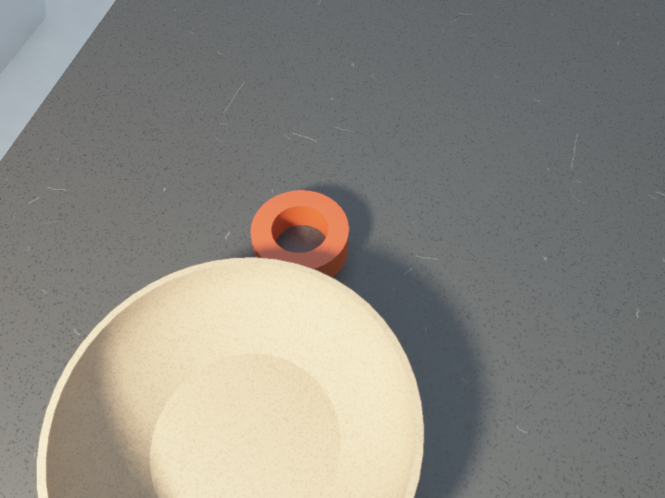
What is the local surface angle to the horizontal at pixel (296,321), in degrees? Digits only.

43

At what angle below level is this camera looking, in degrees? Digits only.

57

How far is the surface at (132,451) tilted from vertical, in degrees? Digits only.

58

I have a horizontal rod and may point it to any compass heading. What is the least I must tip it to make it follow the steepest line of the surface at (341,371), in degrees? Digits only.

38

